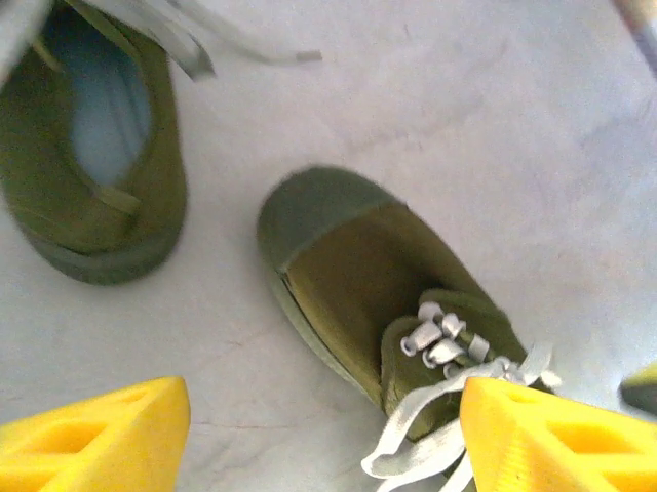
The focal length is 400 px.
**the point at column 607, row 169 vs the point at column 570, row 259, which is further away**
point at column 607, row 169

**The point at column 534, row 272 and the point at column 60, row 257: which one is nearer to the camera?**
point at column 60, row 257

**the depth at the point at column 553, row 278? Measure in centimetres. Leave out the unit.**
31.2

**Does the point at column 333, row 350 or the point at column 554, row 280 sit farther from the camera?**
point at column 554, row 280

